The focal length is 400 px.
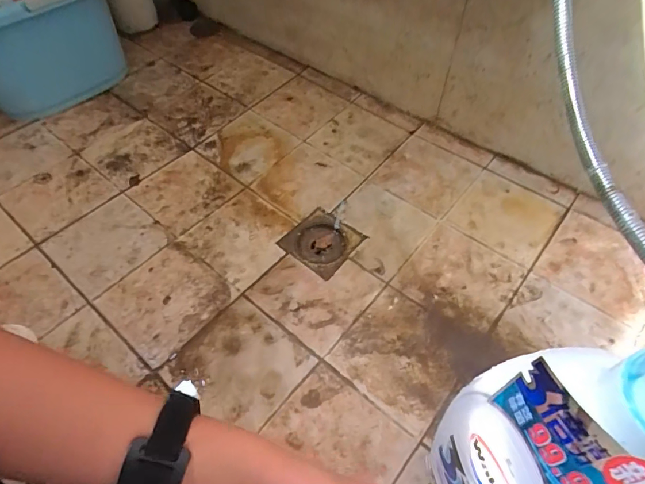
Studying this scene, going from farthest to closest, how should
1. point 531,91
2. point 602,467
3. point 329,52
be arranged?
point 329,52 > point 531,91 > point 602,467

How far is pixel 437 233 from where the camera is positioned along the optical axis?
62.6 centimetres

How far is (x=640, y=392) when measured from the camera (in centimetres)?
19.2

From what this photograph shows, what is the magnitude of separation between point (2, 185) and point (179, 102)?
13.32 inches

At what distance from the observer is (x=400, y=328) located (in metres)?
0.54

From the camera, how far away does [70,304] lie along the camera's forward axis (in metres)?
0.56

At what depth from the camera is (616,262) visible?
583mm

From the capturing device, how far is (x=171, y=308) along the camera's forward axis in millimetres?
556

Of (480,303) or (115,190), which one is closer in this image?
(480,303)

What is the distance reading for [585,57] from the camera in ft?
1.78

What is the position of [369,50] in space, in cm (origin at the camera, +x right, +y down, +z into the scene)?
(8.9, -36.1, 75.4)

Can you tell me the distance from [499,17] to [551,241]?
1.103 ft

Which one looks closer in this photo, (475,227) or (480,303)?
(480,303)

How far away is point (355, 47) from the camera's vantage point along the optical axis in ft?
2.53

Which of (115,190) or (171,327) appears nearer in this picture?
(171,327)

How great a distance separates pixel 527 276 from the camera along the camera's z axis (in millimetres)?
579

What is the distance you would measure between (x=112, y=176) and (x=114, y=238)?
138 millimetres

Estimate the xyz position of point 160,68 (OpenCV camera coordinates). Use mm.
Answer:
(-350, -376, 863)

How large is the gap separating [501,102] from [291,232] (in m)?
0.40

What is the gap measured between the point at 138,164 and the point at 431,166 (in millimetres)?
519

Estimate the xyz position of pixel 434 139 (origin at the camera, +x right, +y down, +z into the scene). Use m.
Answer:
(0.208, -0.191, 0.744)

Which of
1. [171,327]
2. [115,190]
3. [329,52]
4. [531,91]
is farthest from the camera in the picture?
[329,52]

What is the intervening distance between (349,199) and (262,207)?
0.481ft
